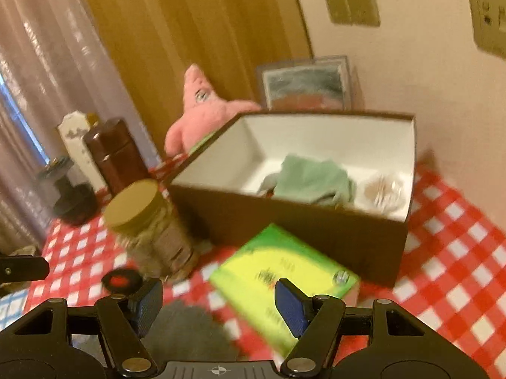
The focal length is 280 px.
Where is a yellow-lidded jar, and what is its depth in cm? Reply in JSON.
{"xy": [144, 223], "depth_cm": 35.7}
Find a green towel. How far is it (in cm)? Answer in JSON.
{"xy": [303, 179], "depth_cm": 44.6}
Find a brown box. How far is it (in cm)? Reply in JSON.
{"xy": [218, 205], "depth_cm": 37.1}
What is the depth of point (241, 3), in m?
0.55
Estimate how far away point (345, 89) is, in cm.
51.9
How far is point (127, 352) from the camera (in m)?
0.06
